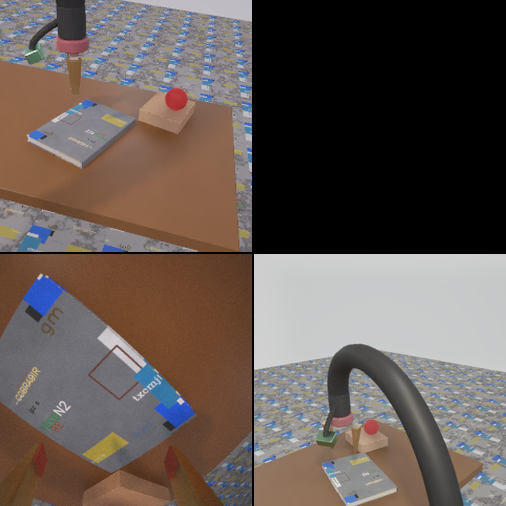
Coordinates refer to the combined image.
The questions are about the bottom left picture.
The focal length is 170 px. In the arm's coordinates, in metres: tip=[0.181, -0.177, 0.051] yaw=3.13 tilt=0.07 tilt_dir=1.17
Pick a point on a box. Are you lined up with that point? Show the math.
Box: at (126, 492)
Going straight down, the gripper lands at: (109, 383)
Gap right in the picture ≈ 0.032 m
Gap up in the picture ≈ -0.183 m
Picture right, in the arm's axes = (cos(yaw), sin(yaw)) = (cos(3.13), sin(3.13)) = (-1.000, 0.012)
Picture up, in the arm's axes = (-sin(yaw), cos(yaw)) = (-0.012, -1.000)
Move = gap right * picture right + gap up * picture up = 0.032 * (-1.000, 0.012) + (-0.183) * (-0.012, -1.000) = (-0.030, 0.183) m
New position = tip + move = (0.181, -0.177) + (-0.030, 0.183) = (0.151, 0.006) m
Length of the move = sqrt((-0.030)^2 + 0.183^2) = 0.185 m
Lined up (within 0.02 m)? 0.185 >= 0.02, so no
